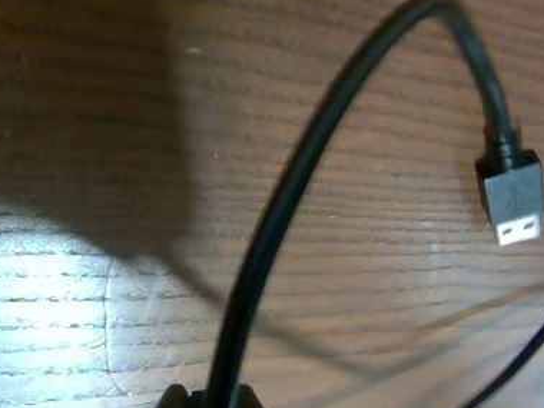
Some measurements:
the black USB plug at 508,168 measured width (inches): 0.7
